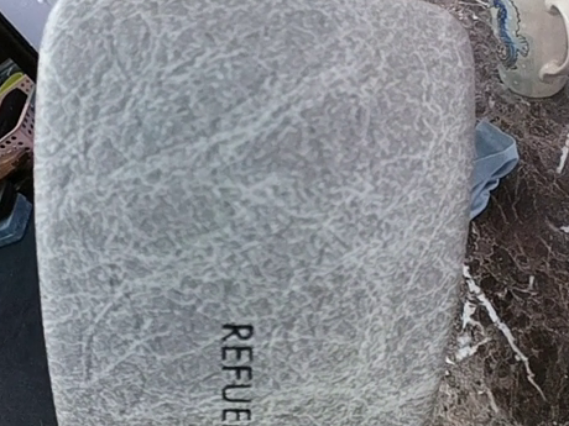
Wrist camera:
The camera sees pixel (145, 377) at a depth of 2.3 inches.
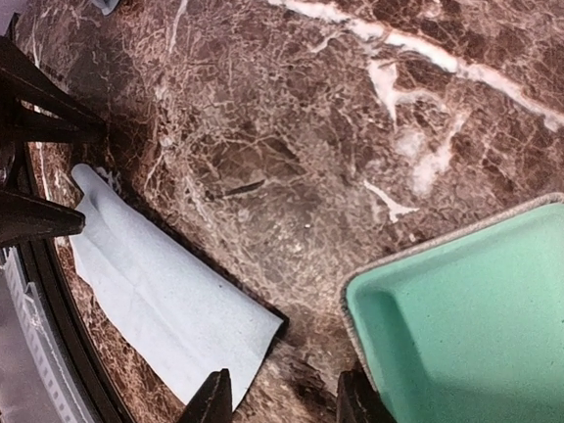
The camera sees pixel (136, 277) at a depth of 5.6 inches.
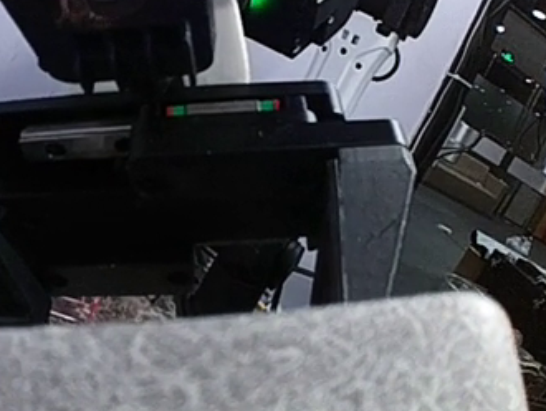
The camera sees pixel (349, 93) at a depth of 19.4 inches.
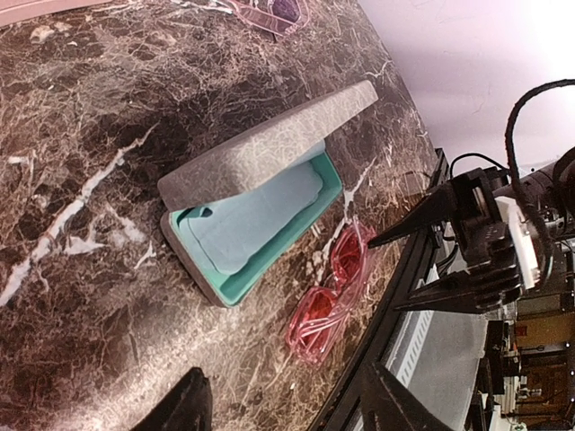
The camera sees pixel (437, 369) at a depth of 15.6 inches.
